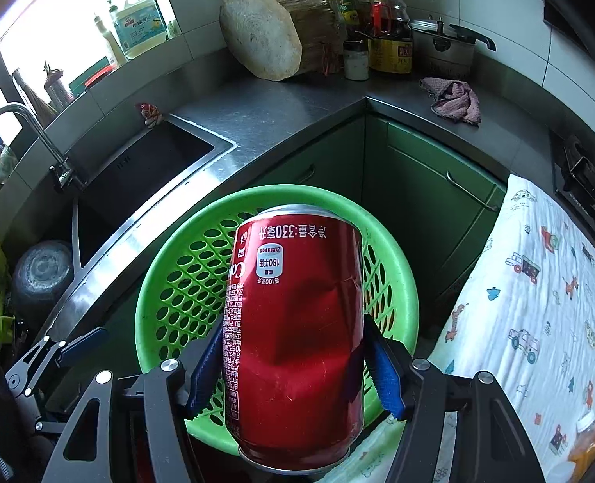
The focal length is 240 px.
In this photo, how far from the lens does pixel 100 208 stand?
512mm

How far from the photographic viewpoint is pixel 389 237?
0.683ft

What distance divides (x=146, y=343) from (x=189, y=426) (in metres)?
0.095

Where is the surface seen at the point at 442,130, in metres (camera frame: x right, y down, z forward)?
(0.269, -0.212, 0.355)

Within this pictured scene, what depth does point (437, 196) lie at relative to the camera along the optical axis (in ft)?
1.537

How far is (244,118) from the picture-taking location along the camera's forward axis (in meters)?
0.436

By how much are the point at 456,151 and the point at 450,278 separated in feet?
1.243

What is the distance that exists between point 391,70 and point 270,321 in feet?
2.179

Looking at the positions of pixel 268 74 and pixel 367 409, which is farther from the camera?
pixel 268 74

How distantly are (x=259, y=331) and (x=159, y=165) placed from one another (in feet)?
2.273

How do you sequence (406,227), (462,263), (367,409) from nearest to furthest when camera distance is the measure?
(367,409) < (462,263) < (406,227)

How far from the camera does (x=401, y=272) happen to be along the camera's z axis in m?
0.189

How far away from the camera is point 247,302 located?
0.085m

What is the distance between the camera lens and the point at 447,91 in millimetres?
389

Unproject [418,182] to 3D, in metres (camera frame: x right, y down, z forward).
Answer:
(0.276, -0.137, 0.489)

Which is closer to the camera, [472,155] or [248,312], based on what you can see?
[248,312]

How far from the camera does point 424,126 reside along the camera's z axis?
380mm

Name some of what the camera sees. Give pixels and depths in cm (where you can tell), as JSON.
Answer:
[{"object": "dented red cola can", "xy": [298, 327], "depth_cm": 7.9}, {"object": "orange bottle", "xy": [585, 441]}, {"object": "printed white cloth", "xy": [528, 304]}]
